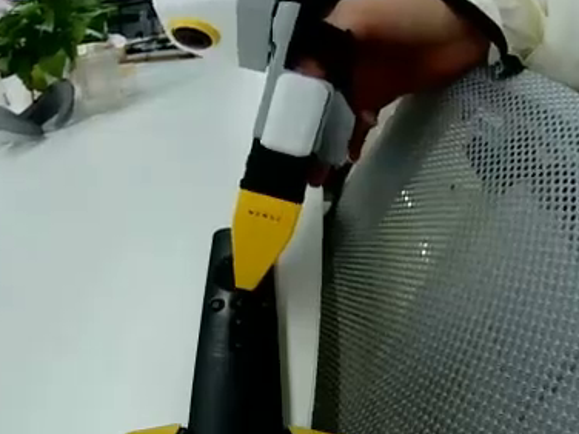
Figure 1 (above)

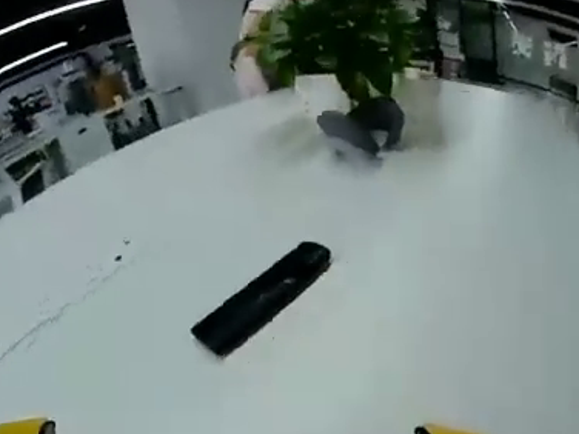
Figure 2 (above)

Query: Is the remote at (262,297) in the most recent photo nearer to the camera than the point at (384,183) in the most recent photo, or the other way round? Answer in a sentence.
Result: Of the two, the point at (384,183) in the most recent photo and the remote at (262,297) in the most recent photo, the one nearest the camera is the remote at (262,297) in the most recent photo.
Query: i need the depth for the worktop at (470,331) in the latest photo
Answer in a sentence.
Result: The worktop at (470,331) in the latest photo sits 9.1 inches from the camera.
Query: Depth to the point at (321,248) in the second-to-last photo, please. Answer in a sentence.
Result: The point at (321,248) in the second-to-last photo has a depth from the camera of 8.5 inches.
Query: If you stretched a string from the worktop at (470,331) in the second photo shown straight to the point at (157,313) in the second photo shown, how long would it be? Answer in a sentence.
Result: The worktop at (470,331) in the second photo shown and the point at (157,313) in the second photo shown sit about 11.3 inches from each other.
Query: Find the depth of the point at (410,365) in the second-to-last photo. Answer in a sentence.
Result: In camera coordinates, the point at (410,365) in the second-to-last photo has a depth of 4.9 inches.
